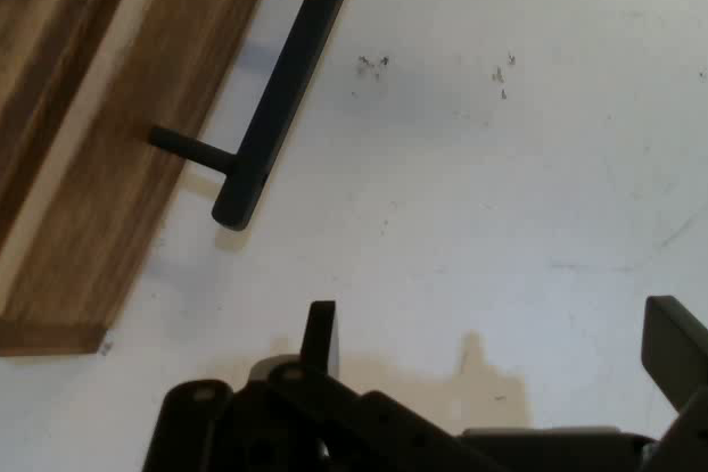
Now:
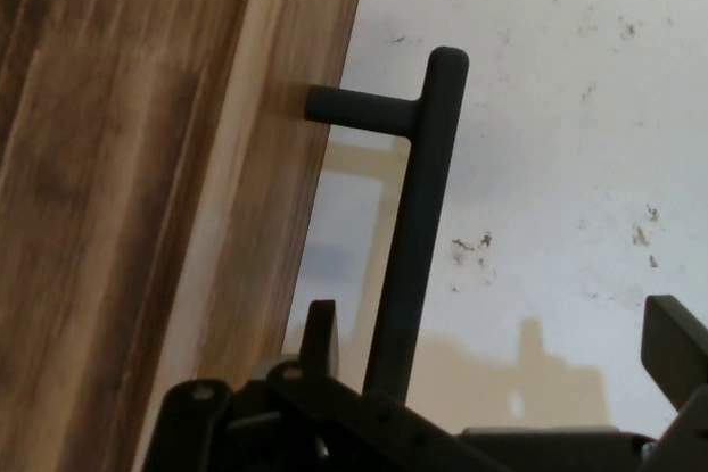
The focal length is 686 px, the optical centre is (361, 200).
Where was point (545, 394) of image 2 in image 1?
[404, 176]
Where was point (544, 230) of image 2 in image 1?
[429, 60]
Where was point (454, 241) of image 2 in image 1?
[360, 58]
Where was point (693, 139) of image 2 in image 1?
[554, 10]
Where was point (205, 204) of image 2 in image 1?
out of view
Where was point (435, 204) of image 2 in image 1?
out of view
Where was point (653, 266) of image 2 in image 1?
[504, 98]
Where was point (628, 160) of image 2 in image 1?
[503, 19]
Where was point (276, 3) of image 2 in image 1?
out of view
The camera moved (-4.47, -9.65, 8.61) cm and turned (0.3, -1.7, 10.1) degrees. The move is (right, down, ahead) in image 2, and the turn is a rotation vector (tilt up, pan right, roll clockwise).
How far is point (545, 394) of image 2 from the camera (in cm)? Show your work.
Same point in image 1: (404, 176)
Lens distortion: small
Corrected for the turn = (404, 176) rotated by (-0.3, 1.7, -10.1) degrees = (420, 171)
Parallax in y = 171 - 394 = -223 px
Pixels from centre = 171 - 200 = -29 px
Depth = (focal length × move down - pixels from centre × move ahead) / parallax = (686 × (-9.65) - (-29) × 8.61) / (-223) = (-6619.9 - (-249.69)) / (-223) = -6370.21 / (-223) = 28.6 cm
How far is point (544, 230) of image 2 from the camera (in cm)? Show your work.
Same point in image 1: (429, 60)
Lens distortion: small
Corrected for the turn = (429, 60) rotated by (-0.3, 1.7, -10.1) degrees = (424, 52)
Parallax in y = 52 - 230 = -178 px
Pixels from centre = 52 - 200 = -148 px
Depth = (focal length × move down - pixels from centre × move ahead) / parallax = (686 × (-9.65) - (-148) × 8.61) / (-178) = (-6619.9 - (-1274.28)) / (-178) = -5345.62 / (-178) = 30.0 cm
